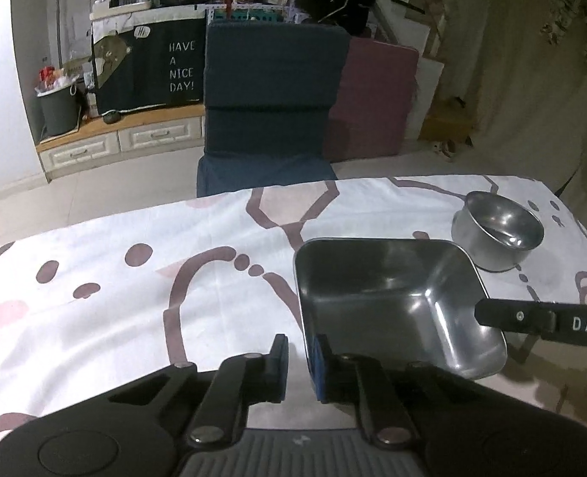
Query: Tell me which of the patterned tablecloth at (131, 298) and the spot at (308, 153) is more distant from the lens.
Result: The spot at (308, 153).
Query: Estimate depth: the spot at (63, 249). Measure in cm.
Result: Approximately 23.2cm.
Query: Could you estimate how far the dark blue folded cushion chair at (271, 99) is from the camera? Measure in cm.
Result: Approximately 86.3cm.
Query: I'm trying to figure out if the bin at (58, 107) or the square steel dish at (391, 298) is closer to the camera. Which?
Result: The square steel dish.
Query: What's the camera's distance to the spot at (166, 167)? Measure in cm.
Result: Approximately 164.1cm.
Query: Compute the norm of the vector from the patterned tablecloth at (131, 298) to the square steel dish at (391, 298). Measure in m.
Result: Approximately 0.196m.
